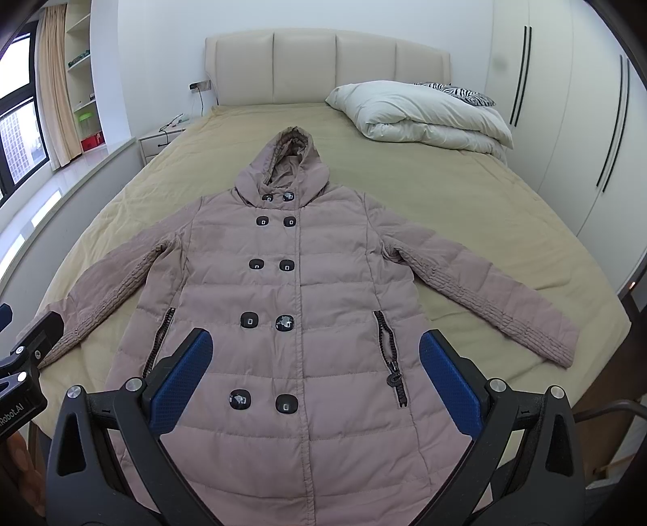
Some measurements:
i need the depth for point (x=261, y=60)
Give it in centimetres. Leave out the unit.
119.5

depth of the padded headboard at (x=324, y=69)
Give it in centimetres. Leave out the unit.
134.2

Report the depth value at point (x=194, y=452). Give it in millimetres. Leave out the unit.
207

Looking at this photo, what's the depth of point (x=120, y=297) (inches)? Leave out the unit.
13.7

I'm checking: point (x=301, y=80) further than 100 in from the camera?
Nope.

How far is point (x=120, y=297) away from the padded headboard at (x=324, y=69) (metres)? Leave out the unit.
1.803

